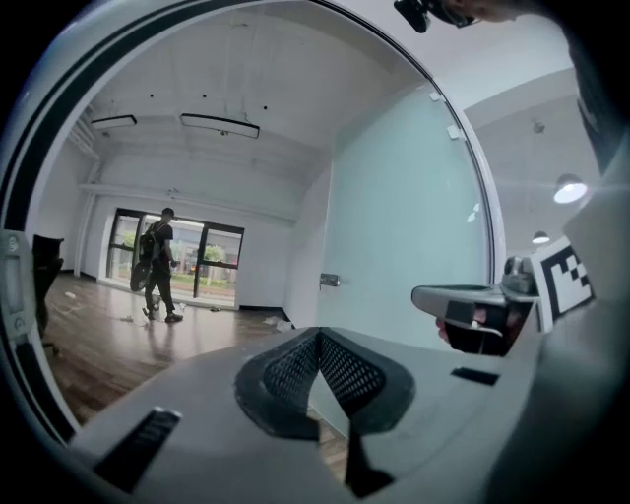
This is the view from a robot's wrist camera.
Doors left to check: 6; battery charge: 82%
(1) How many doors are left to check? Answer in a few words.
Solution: 6 doors
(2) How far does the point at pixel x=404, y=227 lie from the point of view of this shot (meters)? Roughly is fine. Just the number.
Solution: 0.6
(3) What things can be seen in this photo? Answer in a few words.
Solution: Person, frosted glass door, windows, ceiling lights, wooden floor, gripper
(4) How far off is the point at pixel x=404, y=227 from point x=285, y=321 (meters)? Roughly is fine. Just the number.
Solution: 2.7
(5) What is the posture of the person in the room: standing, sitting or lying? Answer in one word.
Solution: Standing
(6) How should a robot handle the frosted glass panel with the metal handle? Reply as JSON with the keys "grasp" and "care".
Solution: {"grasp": "hold the metal handle", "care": "move it slowly and avoid knocking the glass"}
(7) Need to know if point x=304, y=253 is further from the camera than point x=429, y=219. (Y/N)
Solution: Y.
